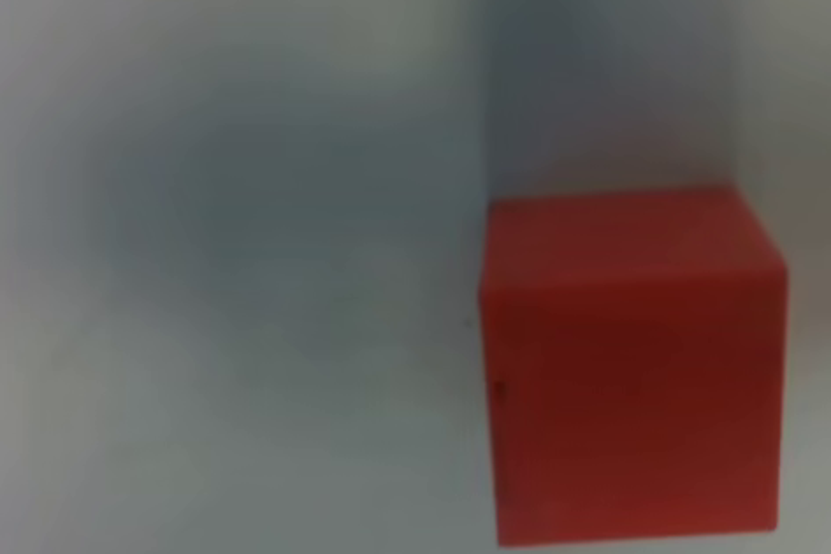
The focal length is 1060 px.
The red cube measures 41 millimeters across.
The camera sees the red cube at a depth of 141 millimeters.
